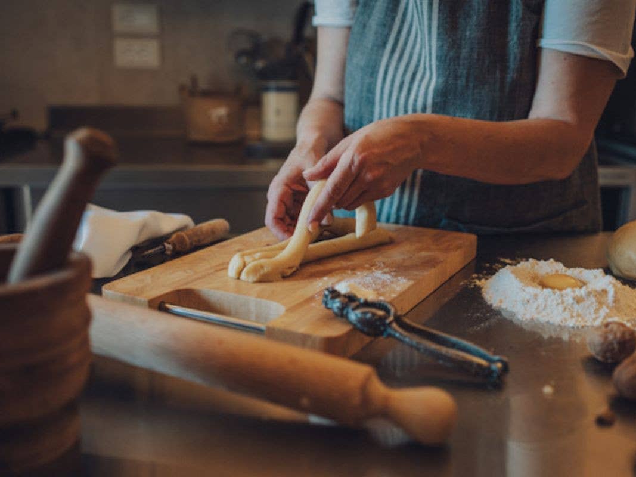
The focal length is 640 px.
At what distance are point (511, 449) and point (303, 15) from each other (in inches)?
91.5

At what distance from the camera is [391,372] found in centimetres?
69

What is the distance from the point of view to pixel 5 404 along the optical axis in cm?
46

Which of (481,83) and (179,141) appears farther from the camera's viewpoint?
(179,141)

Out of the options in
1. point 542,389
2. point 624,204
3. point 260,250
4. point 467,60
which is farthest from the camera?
point 624,204

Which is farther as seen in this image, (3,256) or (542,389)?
(542,389)

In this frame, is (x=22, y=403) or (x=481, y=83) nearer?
(x=22, y=403)

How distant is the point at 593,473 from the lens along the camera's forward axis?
51 cm

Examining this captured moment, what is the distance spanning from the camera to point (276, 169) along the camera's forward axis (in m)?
2.13

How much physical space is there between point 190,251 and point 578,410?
0.75 m

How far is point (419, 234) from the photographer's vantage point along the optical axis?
1240 millimetres

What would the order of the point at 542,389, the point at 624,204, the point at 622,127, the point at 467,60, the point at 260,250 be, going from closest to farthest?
1. the point at 542,389
2. the point at 260,250
3. the point at 467,60
4. the point at 624,204
5. the point at 622,127

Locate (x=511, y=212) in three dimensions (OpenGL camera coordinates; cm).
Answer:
(42, 6, -141)

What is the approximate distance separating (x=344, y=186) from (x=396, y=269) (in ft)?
0.50

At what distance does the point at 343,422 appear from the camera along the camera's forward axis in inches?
21.4

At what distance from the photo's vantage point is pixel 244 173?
7.00ft

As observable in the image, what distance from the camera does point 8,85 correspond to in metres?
2.82

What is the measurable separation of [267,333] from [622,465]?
404 millimetres

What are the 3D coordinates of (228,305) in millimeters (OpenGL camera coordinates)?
(-129, -96, -928)

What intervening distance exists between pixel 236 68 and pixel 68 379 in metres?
2.55

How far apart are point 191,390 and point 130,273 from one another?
45 cm

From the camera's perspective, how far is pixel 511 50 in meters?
1.29

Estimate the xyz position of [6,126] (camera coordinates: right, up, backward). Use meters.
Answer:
(-1.35, 0.49, -2.80)
